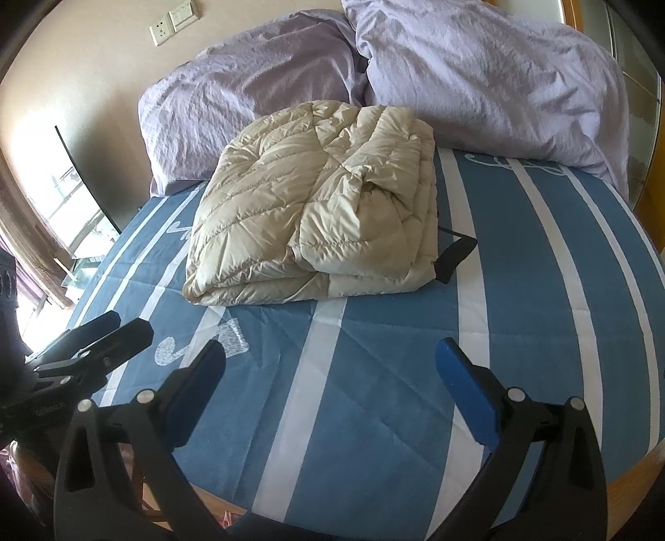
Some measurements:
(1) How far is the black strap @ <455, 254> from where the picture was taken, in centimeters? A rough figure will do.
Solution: 24 centimeters
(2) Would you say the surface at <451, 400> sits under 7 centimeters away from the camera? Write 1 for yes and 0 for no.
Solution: 0
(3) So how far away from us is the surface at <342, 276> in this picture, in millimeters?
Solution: 215 millimeters
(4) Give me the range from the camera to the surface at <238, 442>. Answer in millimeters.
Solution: 164 millimeters
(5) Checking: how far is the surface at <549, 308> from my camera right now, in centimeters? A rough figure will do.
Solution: 17 centimeters
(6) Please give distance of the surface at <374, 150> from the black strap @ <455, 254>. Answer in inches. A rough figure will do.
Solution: 5 inches
